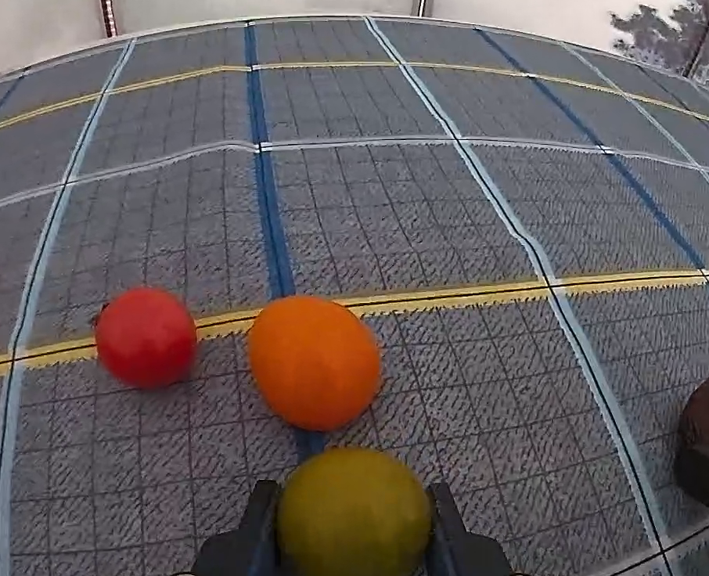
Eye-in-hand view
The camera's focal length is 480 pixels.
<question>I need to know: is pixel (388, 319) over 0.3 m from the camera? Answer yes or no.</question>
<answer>No.</answer>
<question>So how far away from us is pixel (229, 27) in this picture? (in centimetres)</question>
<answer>Approximately 36.8 cm.</answer>
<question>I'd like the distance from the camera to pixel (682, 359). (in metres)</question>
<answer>Approximately 0.165 m.</answer>
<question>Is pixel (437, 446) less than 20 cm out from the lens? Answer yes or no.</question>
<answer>Yes.</answer>
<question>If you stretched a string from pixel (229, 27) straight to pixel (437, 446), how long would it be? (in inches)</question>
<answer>Approximately 15.2 in.</answer>
